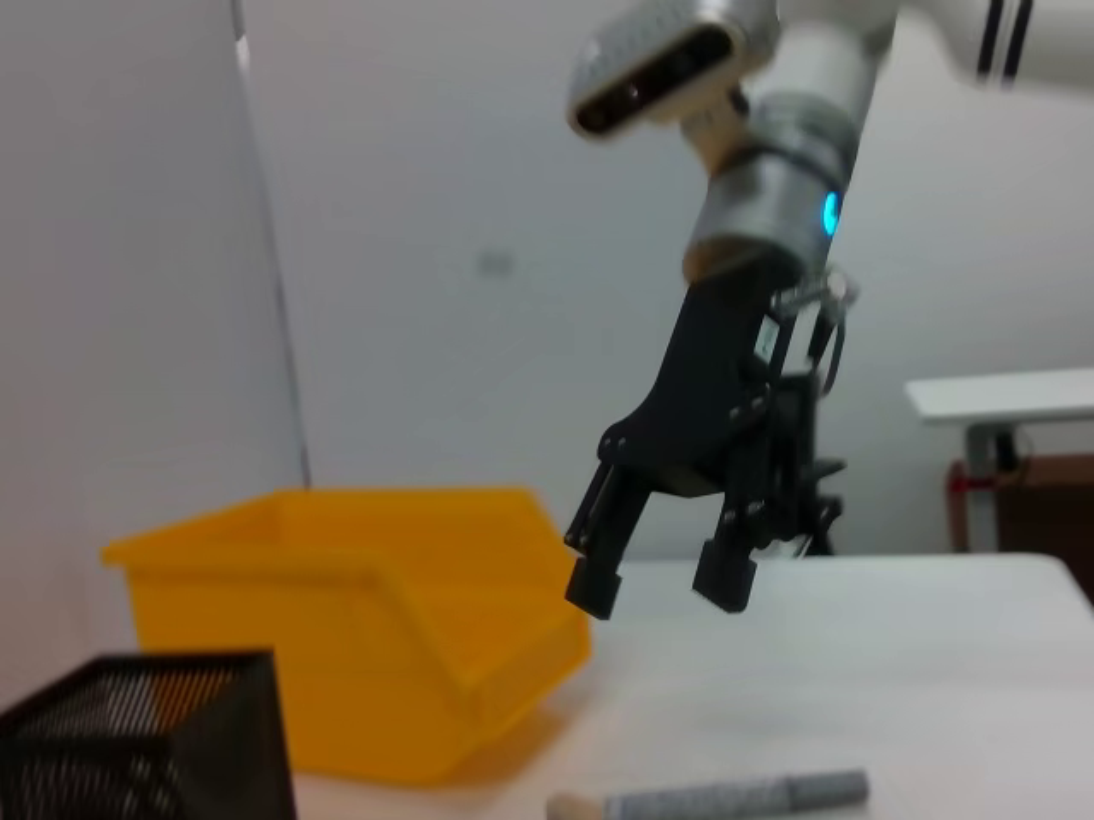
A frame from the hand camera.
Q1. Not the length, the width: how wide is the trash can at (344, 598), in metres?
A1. For the trash can at (344, 598), the width is 0.235 metres.

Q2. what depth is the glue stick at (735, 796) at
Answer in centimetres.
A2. The glue stick at (735, 796) appears at a camera distance of 43.3 centimetres.

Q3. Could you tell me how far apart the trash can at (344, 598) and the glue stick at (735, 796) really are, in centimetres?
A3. The trash can at (344, 598) and the glue stick at (735, 796) are 19.0 centimetres apart.

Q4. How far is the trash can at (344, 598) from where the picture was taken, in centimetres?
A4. From the viewpoint of this photo, the trash can at (344, 598) is 47.7 centimetres away.

